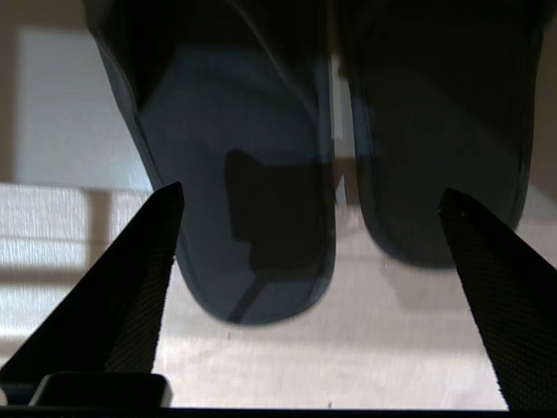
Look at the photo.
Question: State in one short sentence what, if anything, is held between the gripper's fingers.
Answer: The gripper isn't holding anything, as its fingers are wide open.

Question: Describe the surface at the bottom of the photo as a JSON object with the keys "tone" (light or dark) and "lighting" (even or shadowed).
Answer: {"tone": "light", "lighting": "shadowed"}

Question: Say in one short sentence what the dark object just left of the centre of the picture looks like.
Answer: It looks like a dark slipper with its rounded end toward the bottom of the picture.

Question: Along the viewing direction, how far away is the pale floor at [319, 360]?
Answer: About 28.1 centimeters

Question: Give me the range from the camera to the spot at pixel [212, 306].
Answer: About 18.5 centimeters

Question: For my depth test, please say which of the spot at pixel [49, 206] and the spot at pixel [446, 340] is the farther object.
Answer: The spot at pixel [446, 340]

